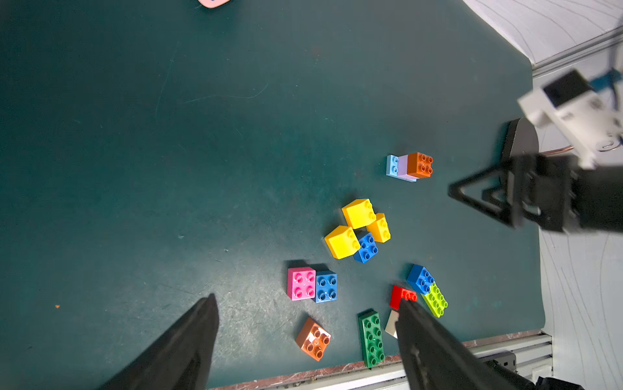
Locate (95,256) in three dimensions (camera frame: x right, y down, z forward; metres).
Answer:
(-0.197, 0.057, 0.201)

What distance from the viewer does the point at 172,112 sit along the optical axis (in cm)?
23.5

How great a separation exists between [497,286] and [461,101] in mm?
390

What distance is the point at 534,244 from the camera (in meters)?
0.57

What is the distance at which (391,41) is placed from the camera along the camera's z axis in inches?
15.34

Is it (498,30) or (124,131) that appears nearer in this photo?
(124,131)

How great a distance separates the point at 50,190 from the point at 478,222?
655mm

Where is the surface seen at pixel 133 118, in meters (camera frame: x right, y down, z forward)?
(-0.177, -0.068, 0.220)

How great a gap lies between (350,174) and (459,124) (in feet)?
1.01

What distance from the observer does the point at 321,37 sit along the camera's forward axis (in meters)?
0.32

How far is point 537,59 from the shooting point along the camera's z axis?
0.64 m

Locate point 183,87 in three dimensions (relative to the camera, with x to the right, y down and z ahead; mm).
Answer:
(-138, -107, 242)

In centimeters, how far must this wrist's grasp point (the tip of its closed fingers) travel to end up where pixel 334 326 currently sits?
24.4

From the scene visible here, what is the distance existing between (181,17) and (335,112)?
0.703 feet

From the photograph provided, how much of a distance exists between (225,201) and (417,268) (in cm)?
31.8

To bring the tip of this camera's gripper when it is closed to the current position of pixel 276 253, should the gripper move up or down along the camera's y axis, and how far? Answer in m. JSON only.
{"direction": "down", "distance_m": 0.023}

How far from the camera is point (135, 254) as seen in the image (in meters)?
0.21

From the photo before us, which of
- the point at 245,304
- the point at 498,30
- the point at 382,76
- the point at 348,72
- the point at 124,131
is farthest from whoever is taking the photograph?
the point at 498,30

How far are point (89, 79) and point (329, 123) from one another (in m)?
0.27

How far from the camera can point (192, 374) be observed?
3.13 inches

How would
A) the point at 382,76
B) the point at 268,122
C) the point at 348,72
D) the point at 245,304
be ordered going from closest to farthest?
the point at 245,304 < the point at 268,122 < the point at 348,72 < the point at 382,76

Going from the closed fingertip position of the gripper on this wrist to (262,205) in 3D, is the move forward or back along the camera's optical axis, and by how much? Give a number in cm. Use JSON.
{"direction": "forward", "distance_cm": 17.5}

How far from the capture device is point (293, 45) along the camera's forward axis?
0.994 ft

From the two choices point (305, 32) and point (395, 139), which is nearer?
point (305, 32)

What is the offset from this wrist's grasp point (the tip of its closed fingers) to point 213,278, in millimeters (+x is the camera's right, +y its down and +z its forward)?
(-105, 40, 146)

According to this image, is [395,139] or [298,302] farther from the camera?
[395,139]

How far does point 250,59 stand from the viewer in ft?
0.91
